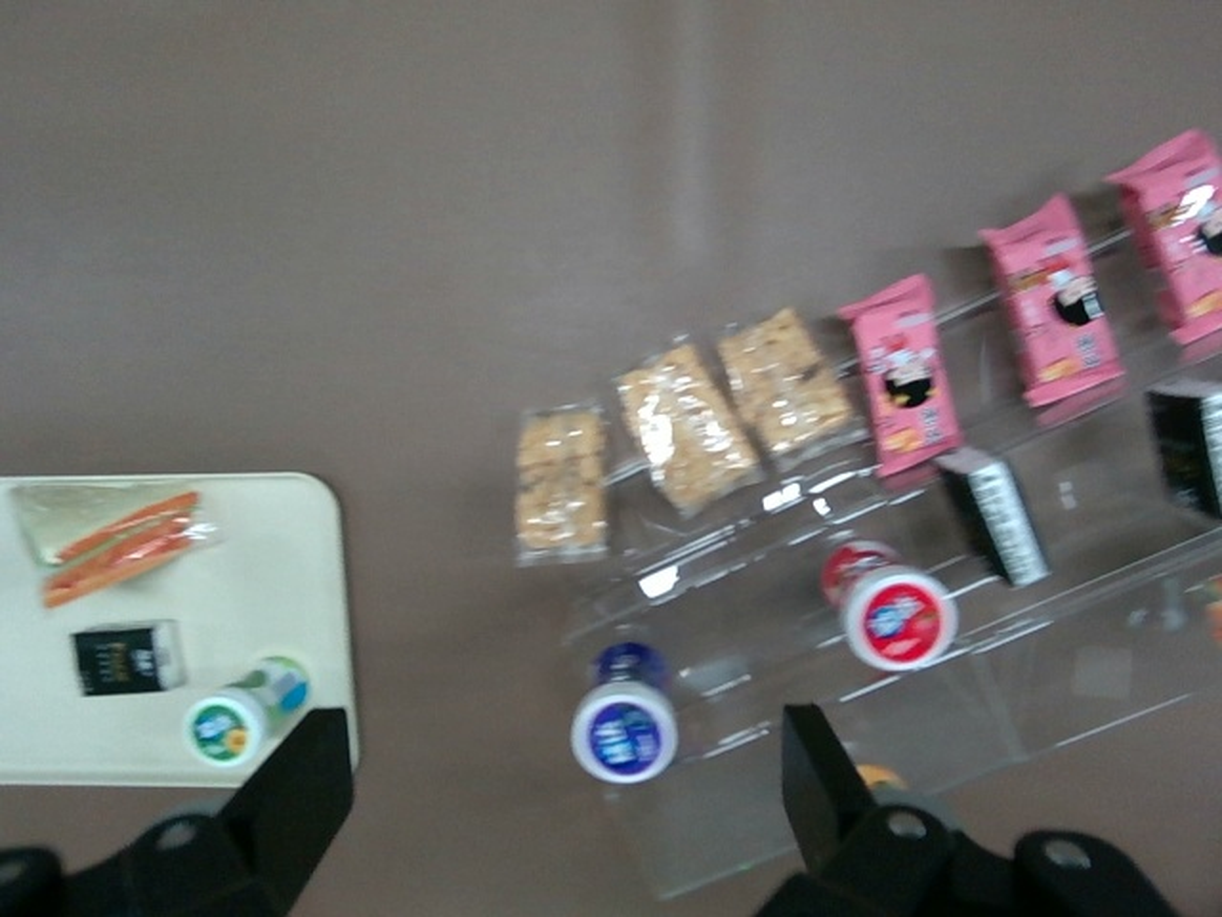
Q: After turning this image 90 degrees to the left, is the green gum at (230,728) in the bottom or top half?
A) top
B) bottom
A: B
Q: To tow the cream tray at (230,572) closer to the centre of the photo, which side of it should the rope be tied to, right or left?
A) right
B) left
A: A
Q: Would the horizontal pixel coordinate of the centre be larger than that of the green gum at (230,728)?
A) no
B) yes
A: B
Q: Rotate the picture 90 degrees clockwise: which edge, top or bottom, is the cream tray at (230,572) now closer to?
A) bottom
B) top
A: B
